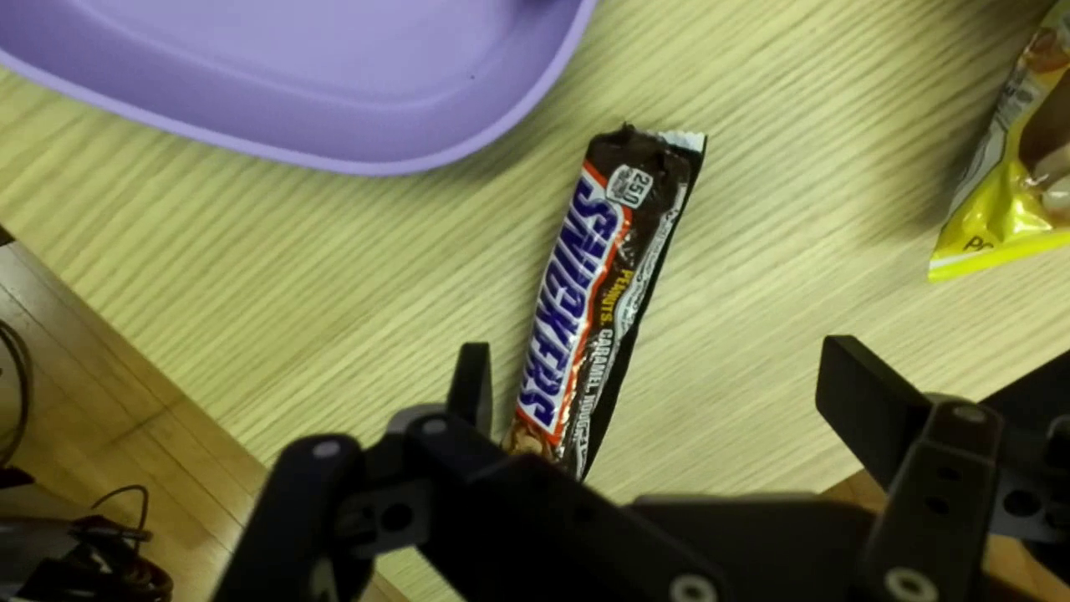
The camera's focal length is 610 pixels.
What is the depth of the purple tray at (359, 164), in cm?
15.4
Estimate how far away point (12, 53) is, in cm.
15.2
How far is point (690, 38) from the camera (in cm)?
18.5
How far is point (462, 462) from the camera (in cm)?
9.9
